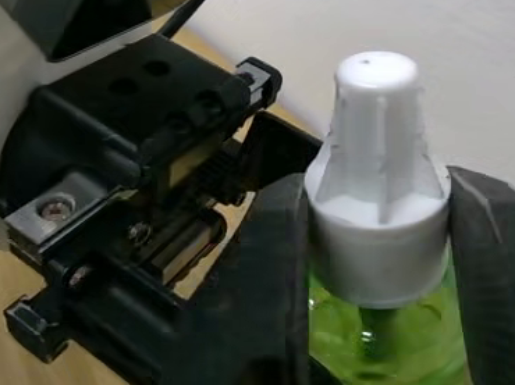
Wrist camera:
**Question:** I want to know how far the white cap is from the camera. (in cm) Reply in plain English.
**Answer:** 8.8 cm.

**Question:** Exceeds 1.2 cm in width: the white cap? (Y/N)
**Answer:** Y.

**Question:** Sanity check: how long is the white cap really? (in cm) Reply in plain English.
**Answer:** Roughly 4.4 cm.

